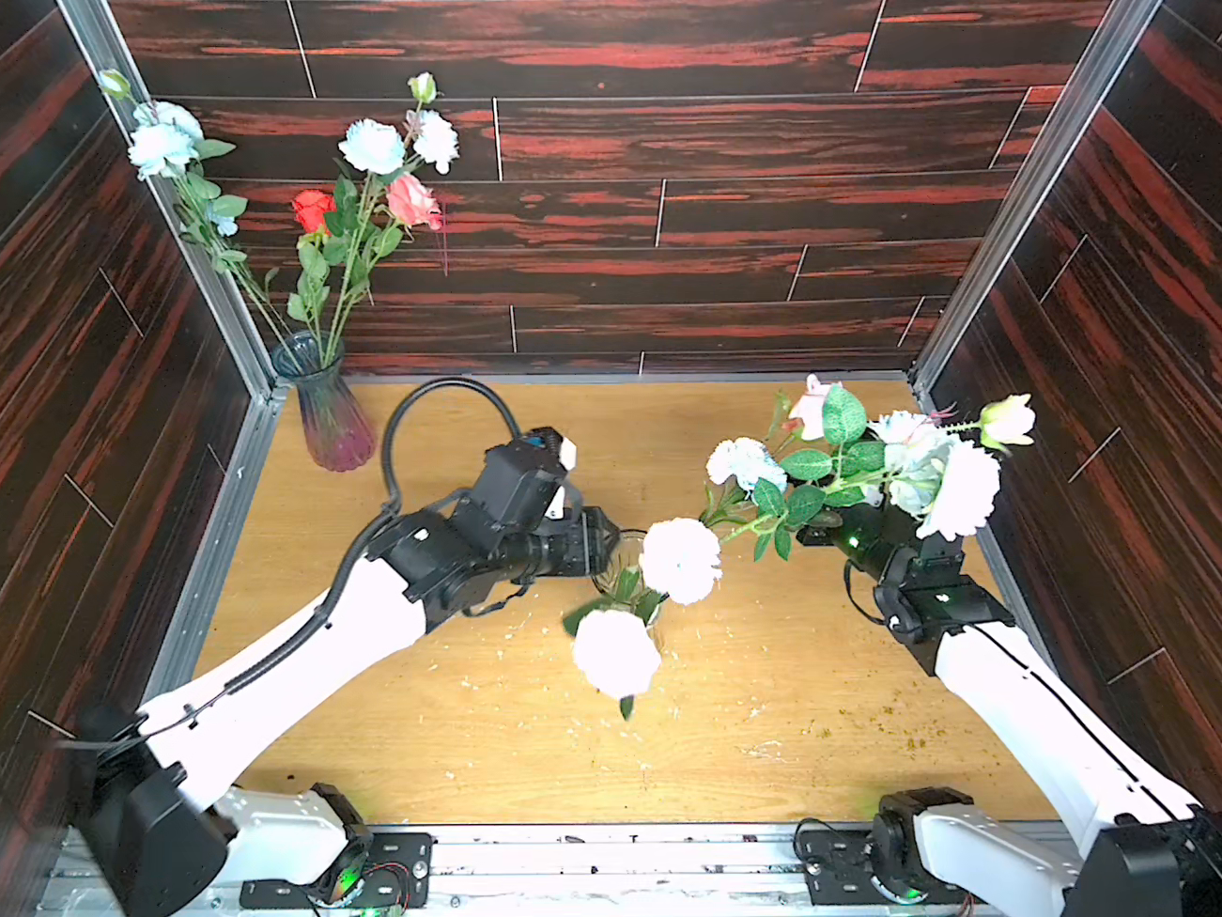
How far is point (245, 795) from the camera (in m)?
0.54
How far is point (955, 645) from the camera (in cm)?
56.1
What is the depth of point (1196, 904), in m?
0.43
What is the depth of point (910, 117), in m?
0.89
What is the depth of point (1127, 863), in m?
0.40
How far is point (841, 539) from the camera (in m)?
0.72
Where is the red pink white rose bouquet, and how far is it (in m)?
(380, 193), 0.858 m
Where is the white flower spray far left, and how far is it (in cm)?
(165, 139), 80.7 cm
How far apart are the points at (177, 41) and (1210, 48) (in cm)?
113.4
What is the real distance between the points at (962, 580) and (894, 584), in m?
0.07
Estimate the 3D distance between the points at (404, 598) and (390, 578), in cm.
2.0
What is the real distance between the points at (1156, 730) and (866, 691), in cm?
30.1
